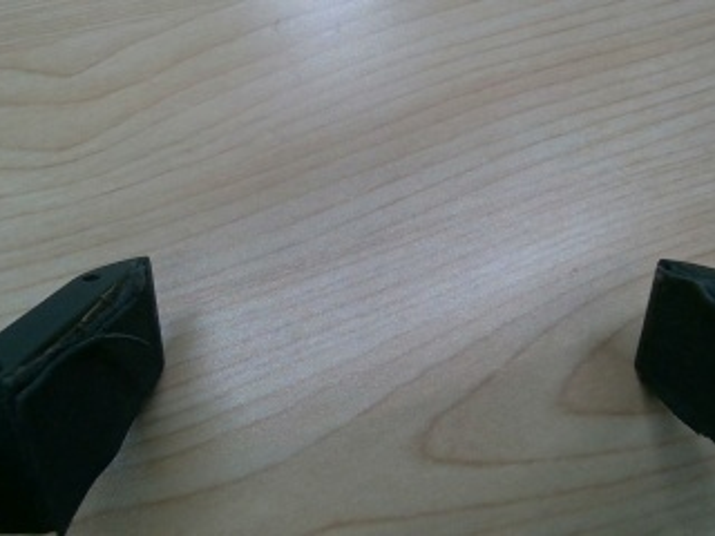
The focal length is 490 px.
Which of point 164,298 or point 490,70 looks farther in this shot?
point 490,70

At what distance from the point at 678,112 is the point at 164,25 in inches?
5.41

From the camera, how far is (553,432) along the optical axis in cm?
9.1

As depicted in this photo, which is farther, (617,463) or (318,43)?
(318,43)

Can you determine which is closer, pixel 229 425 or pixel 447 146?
pixel 229 425

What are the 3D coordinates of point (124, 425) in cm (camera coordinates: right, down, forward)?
(-3.6, 2.4, 7.4)

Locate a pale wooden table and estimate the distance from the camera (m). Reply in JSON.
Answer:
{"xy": [378, 157], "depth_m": 0.116}

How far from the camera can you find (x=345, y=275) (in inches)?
4.07

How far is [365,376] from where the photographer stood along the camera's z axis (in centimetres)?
9.5

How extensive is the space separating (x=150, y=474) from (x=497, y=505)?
6.2cm

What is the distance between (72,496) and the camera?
63 mm

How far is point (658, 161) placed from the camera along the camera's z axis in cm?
11.6

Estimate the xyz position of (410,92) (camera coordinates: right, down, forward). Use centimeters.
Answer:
(1.3, -4.5, 12.4)

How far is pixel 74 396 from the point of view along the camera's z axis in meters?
0.06

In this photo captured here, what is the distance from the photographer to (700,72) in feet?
0.42

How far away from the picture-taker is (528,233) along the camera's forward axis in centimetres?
10.8

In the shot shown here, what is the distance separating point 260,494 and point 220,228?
0.182 feet

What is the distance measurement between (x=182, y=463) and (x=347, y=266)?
50 millimetres
